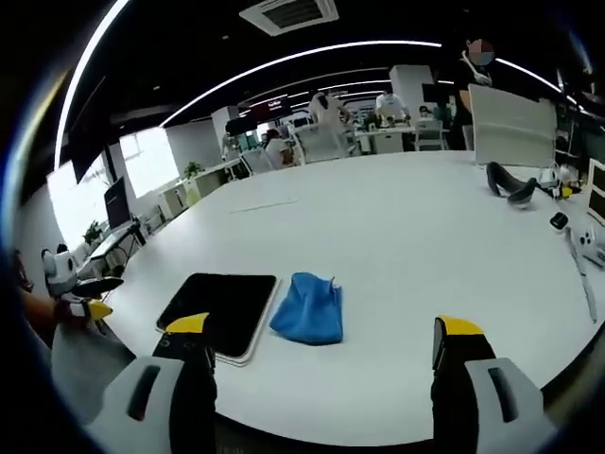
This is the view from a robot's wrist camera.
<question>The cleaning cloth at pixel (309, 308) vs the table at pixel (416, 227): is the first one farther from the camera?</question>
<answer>no</answer>
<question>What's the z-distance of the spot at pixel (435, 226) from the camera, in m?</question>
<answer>0.352</answer>
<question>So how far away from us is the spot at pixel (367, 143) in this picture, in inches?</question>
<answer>109.0</answer>
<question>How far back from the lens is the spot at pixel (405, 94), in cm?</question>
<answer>401.7</answer>
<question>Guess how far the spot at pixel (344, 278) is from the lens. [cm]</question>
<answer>29.6</answer>
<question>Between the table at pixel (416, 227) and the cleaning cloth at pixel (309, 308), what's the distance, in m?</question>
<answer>0.270</answer>
